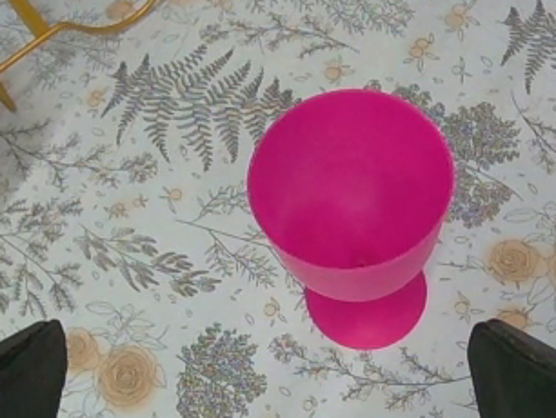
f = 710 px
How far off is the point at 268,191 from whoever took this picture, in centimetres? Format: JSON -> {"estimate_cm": 31.7}
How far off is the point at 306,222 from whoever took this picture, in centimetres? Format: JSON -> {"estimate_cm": 36.3}
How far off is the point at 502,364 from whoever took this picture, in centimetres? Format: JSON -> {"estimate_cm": 13.1}
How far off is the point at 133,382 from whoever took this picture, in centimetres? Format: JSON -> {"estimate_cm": 44.4}
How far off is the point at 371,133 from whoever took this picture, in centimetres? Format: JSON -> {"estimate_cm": 32.8}
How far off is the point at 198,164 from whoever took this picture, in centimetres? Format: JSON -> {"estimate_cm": 49.9}
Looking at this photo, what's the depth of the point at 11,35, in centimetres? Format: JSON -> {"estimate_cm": 57.5}
